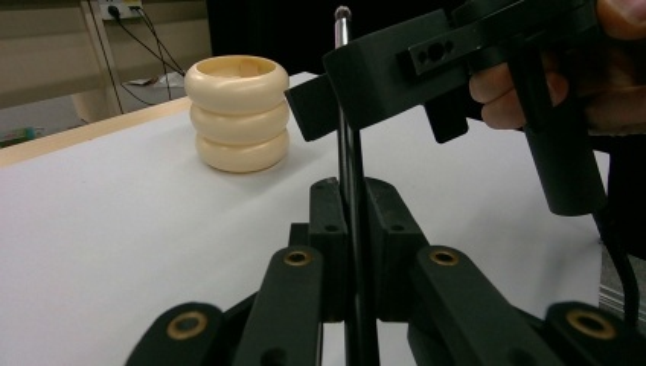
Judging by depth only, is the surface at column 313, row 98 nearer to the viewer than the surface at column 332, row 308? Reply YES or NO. NO
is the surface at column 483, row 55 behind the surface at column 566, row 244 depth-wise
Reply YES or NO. NO
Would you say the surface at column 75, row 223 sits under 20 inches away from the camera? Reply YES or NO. YES
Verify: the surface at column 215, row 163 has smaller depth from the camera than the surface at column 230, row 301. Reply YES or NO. NO
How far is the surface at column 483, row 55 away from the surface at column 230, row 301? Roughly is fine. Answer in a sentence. A straight line from the surface at column 483, row 55 to the surface at column 230, row 301 would be 8 inches long.
